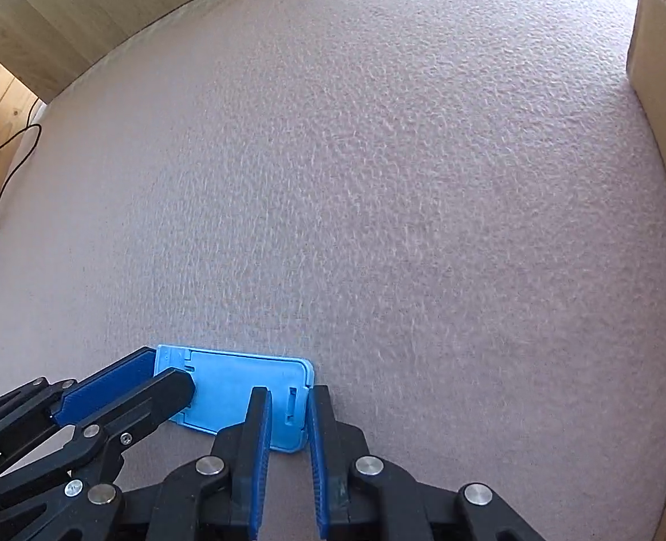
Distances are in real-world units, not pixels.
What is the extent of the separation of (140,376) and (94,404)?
0.087 ft

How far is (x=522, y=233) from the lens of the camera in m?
0.11

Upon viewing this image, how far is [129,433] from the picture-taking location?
0.10 meters

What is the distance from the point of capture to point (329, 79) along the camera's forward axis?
16.9 cm

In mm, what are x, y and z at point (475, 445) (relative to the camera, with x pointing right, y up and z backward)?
(49, -56, -100)

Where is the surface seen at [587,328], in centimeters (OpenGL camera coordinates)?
(8.8, -1.7, -9.7)

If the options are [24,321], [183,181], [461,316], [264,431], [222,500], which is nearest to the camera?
[222,500]

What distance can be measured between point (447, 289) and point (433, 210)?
0.03m

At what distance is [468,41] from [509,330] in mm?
144

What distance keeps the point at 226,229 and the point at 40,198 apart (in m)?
0.31

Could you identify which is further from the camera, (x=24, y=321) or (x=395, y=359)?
(x=24, y=321)

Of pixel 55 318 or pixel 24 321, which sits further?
pixel 24 321

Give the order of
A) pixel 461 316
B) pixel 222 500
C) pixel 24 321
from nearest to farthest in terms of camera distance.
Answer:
pixel 222 500 → pixel 461 316 → pixel 24 321

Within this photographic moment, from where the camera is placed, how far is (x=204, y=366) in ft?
0.46

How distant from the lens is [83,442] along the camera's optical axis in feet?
0.28

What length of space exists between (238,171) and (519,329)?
0.14 m

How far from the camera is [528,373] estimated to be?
0.330 ft

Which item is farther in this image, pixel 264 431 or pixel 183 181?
pixel 183 181

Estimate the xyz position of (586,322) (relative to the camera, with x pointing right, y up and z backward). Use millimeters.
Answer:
(88, -15, -97)

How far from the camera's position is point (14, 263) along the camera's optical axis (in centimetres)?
28.3

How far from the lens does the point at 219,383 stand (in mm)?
135

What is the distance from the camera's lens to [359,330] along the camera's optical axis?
126 millimetres

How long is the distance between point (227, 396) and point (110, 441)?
52 mm
